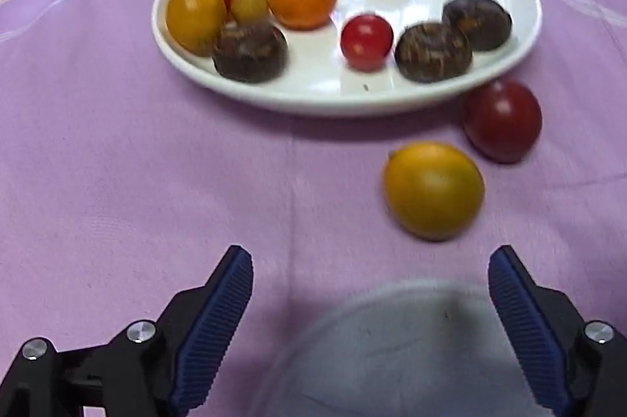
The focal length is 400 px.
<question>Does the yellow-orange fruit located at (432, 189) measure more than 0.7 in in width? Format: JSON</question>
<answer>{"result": true}</answer>
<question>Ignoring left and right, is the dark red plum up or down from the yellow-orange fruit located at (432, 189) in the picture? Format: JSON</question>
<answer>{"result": "up"}</answer>
